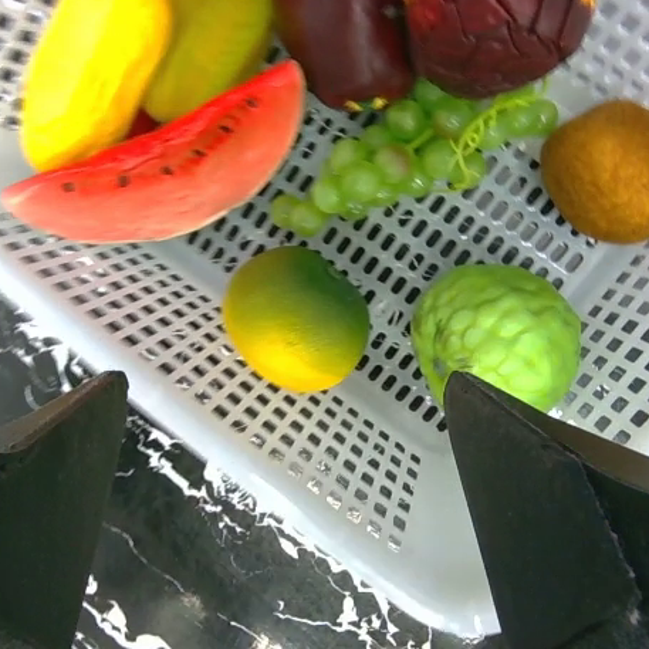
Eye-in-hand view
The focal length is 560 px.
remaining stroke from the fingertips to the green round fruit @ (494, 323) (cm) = 6.3
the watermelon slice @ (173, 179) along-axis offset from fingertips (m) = 0.148
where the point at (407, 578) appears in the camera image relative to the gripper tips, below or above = below
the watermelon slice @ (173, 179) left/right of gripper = left
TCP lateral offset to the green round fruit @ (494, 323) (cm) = right: 8.6
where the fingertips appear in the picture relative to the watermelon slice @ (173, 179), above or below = below
